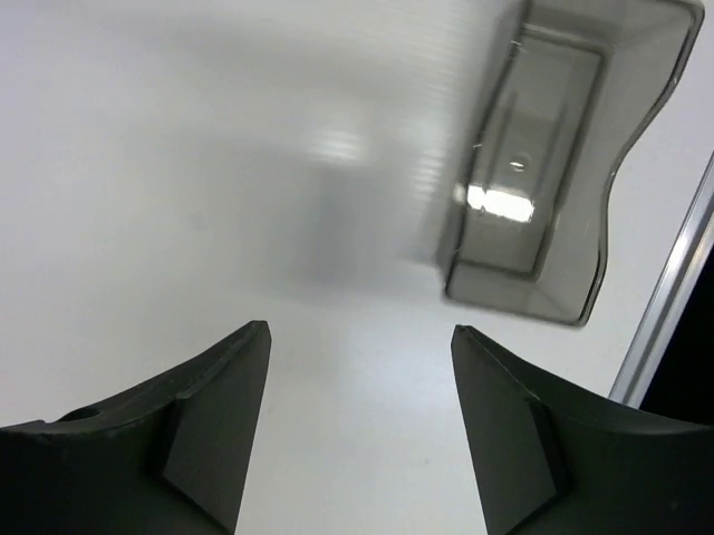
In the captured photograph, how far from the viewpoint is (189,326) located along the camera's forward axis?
0.314 meters

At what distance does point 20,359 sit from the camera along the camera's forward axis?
0.322m

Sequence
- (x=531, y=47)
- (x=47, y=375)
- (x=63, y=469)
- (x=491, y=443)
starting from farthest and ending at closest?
(x=47, y=375) → (x=531, y=47) → (x=491, y=443) → (x=63, y=469)

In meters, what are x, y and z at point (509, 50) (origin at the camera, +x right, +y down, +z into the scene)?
(0.088, -0.136, 0.265)

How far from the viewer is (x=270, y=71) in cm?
26.9

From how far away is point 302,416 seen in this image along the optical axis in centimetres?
33.3

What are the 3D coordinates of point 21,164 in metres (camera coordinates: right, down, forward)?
(-0.226, -0.071, 0.285)

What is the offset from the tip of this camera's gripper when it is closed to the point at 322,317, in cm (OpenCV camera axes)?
(-2.7, 1.0, 16.3)

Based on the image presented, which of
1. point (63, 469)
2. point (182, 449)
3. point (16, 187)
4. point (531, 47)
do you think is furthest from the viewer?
point (16, 187)

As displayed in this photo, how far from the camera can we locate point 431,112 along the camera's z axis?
0.276 meters

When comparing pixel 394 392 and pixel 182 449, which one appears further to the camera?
pixel 394 392

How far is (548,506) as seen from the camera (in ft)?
0.239

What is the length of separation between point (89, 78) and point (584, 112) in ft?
1.019

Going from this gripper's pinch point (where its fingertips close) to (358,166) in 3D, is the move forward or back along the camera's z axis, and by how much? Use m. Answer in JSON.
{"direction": "forward", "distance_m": 0.136}

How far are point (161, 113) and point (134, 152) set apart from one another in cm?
3.1

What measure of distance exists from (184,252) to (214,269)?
23 millimetres

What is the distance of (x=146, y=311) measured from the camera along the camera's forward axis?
0.312m

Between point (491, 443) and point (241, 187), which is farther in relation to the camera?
point (241, 187)

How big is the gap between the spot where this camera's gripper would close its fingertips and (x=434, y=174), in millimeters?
168

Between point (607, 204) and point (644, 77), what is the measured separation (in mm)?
79

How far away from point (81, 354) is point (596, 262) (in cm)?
37.5

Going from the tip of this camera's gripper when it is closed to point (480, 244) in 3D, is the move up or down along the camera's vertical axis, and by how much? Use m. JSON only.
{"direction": "up", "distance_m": 0.041}

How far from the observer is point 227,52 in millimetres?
267

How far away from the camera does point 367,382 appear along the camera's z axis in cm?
32.5

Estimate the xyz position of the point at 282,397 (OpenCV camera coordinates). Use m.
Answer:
(-0.062, 0.093, 0.329)

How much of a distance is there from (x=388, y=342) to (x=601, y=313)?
0.153m

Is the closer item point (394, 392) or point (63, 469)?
point (63, 469)
